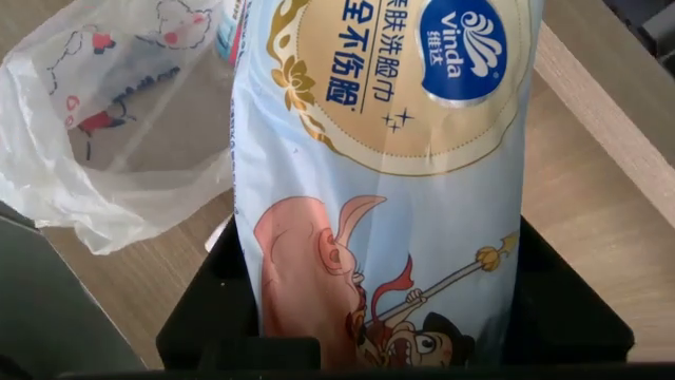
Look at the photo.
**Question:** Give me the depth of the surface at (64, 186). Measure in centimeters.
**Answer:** 21.3 cm.

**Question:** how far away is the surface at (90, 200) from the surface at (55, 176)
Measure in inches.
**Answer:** 0.9 in.

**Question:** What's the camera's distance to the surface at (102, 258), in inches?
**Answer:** 11.6 in.

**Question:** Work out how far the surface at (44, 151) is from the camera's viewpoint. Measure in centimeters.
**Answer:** 21.1 cm.

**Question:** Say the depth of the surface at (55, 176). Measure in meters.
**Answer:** 0.209 m.

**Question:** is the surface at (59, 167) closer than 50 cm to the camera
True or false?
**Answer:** True.

